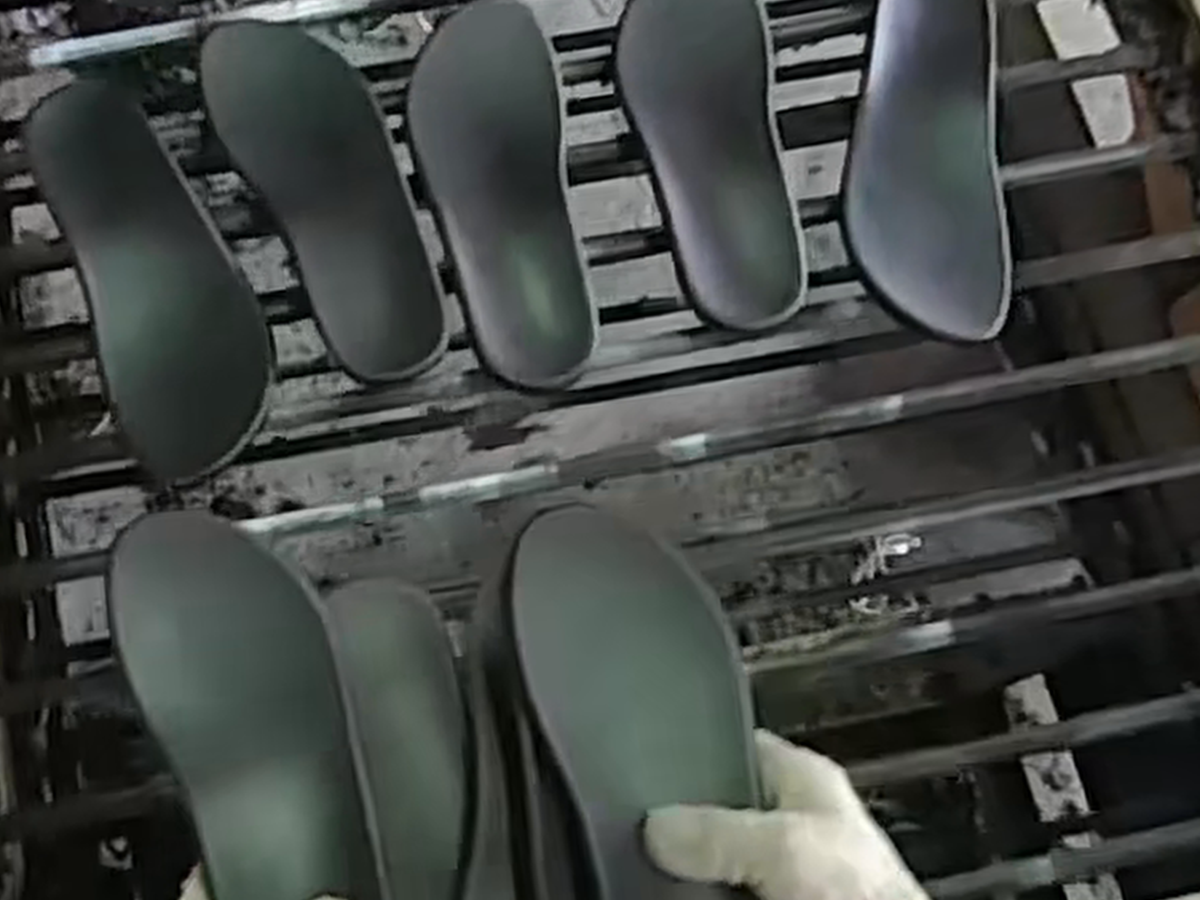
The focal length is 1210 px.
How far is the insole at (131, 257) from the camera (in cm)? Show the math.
Edge pixels: (90, 79), (220, 471)
True size ≈ 23.3 cm
Size in the image = √((220 - 90)² + (471 - 79)²) = 413 px
Distance = focal length · true size / size in the image = 1210 · 23.3 / 413 = 68.3 cm
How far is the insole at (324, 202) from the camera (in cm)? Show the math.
Edge pixels: (237, 21), (421, 372)
True size ≈ 22.5 cm
Size in the image = √((421 - 237)² + (372 - 21)²) = 396 px
Distance = focal length · true size / size in the image = 1210 · 22.5 / 396 = 68.8 cm
